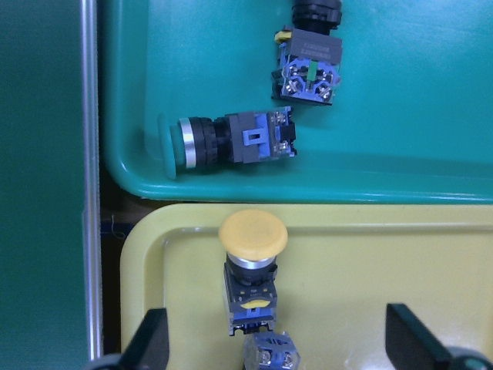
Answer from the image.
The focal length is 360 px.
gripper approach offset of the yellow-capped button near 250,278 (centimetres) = 4
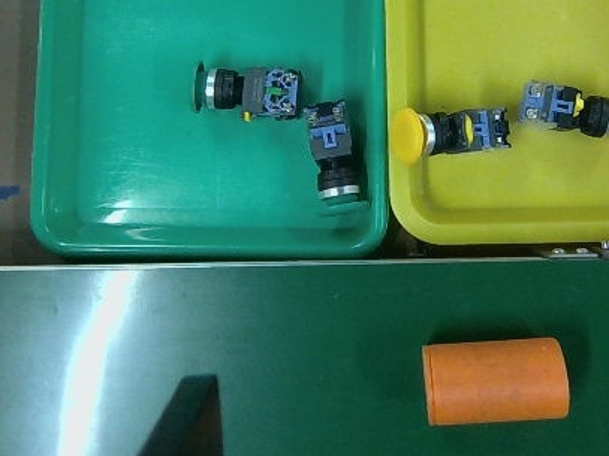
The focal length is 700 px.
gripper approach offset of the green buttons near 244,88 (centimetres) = 34
